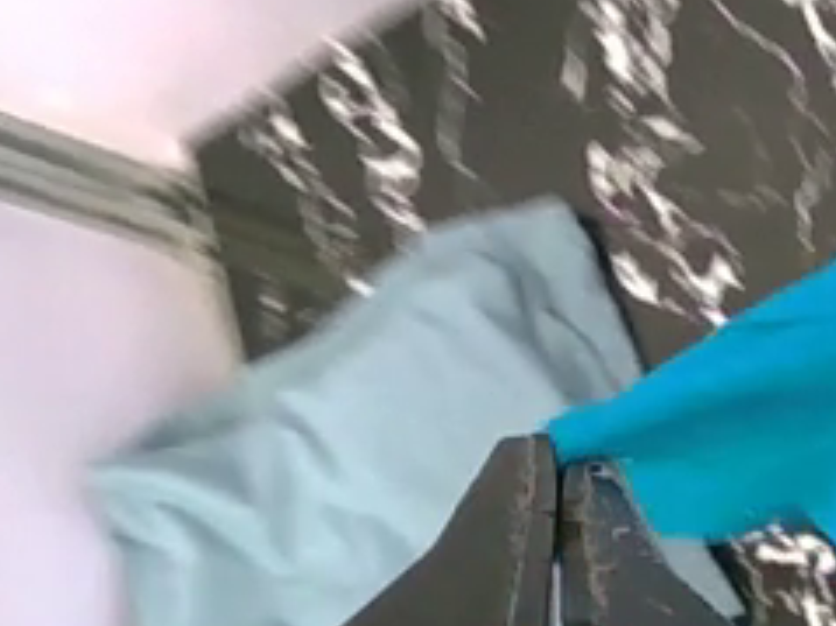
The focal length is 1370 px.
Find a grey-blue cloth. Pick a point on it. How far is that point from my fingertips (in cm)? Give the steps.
Where the fingertips would meet: pixel (564, 469), depth ≈ 14.9 cm
Grey-blue cloth: pixel (264, 515), depth ≈ 62.7 cm
Ahead = object depth − fingertip depth = 62.7 − 14.9 = 47.8 cm
Right of the fingertips ≈ -14.4 cm
Down from the fingertips ≈ 8.3 cm
Total distance = √(ahead² + right² + down²) = √(47.8² + (-14.4)² + 8.3²) = 50.6 cm
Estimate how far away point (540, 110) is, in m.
0.648
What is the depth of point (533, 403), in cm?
56.9
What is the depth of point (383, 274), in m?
0.671
